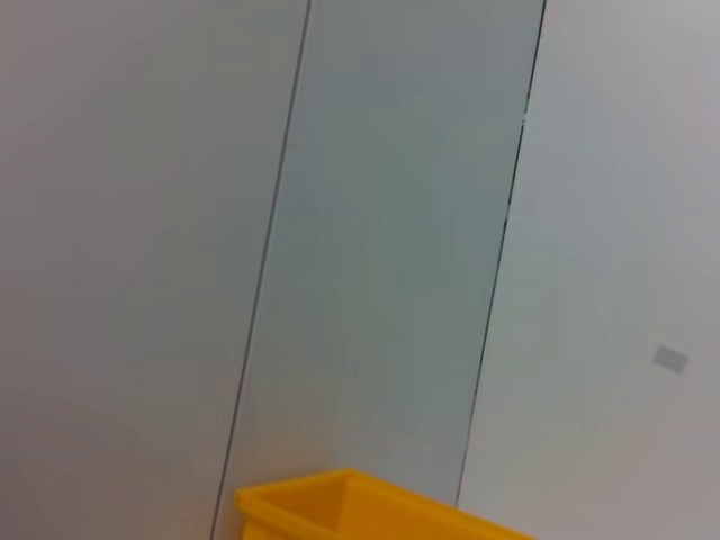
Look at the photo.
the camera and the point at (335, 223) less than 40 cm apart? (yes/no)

No

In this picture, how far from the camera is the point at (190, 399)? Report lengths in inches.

17.2 in

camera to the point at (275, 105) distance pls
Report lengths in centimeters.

46.6 cm

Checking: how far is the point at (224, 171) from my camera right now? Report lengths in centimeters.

43.6 cm

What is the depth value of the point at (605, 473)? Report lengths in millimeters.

703 mm

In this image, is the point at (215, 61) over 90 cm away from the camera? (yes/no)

No

